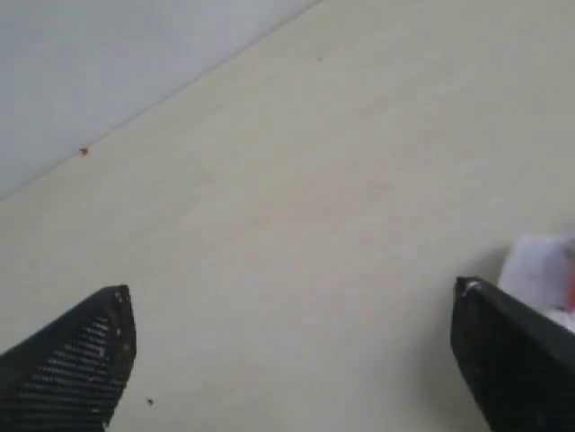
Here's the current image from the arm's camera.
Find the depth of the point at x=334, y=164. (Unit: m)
0.243 meters
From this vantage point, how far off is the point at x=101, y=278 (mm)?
284 millimeters
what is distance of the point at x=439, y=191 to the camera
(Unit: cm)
21.3 centimeters
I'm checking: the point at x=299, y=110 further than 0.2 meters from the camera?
yes
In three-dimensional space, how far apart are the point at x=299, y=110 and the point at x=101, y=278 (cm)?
16.4 centimeters
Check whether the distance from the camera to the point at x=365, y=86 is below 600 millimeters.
yes
